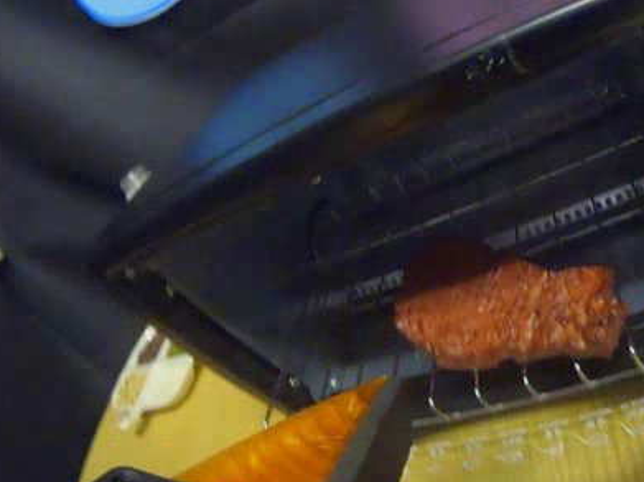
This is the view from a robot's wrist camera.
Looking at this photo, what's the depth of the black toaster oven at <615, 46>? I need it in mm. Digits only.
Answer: 119
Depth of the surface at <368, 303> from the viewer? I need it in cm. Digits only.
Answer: 33.5
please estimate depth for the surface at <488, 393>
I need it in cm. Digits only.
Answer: 22.1
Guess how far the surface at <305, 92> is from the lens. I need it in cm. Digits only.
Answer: 21.4
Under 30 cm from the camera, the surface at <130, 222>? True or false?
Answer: true
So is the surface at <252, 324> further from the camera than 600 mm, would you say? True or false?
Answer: false
